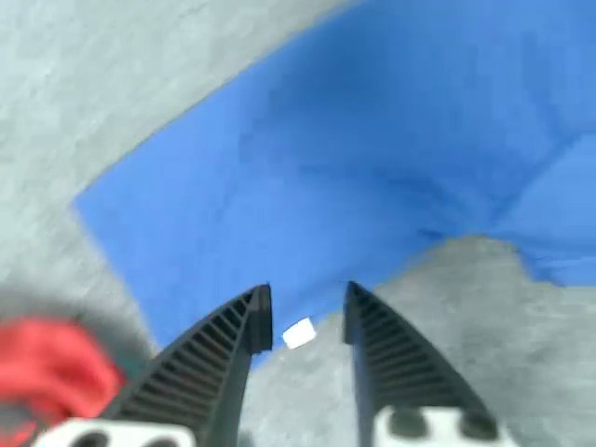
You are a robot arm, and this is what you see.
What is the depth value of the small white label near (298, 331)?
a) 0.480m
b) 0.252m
b)

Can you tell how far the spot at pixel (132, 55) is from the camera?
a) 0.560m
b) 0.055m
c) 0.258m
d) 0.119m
c)

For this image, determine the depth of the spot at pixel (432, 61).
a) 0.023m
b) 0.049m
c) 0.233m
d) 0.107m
c)

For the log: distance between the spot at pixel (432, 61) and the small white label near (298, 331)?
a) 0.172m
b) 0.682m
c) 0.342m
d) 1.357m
a)

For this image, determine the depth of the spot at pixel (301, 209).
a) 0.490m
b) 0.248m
b)

